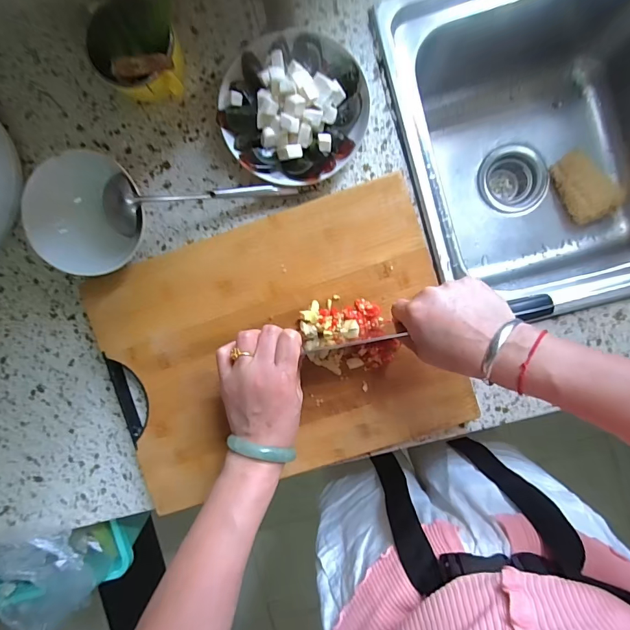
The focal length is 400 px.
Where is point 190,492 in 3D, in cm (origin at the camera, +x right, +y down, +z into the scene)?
(-14.8, 21.1, 46.9)

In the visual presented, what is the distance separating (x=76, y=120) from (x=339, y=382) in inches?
17.61

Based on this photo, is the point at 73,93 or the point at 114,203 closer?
the point at 114,203

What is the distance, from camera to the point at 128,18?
0.43 metres

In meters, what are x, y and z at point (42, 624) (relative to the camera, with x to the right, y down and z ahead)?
(-0.358, 0.406, 0.519)

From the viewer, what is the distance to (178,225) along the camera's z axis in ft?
1.58

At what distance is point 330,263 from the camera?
17.58 inches

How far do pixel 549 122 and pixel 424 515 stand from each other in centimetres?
64.4

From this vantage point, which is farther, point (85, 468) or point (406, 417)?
point (85, 468)

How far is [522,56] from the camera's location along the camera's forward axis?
0.62 metres

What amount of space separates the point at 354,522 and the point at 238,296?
1.013 ft

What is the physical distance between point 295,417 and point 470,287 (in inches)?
7.74

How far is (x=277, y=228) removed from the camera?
1.470 ft

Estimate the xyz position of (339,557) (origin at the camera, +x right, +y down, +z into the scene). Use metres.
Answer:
(0.028, 0.283, 0.462)

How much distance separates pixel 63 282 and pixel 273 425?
1.099 feet

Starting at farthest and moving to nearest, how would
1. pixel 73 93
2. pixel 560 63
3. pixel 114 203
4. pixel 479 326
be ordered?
pixel 560 63 > pixel 73 93 > pixel 114 203 > pixel 479 326

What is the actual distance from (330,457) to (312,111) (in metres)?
0.39

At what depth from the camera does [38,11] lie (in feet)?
1.47

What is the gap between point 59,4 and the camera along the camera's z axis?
44.4cm

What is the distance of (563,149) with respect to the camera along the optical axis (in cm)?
65.2

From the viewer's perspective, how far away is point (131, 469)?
49.8 centimetres

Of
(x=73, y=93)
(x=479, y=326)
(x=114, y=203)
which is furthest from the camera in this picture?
(x=73, y=93)

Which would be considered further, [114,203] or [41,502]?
[41,502]
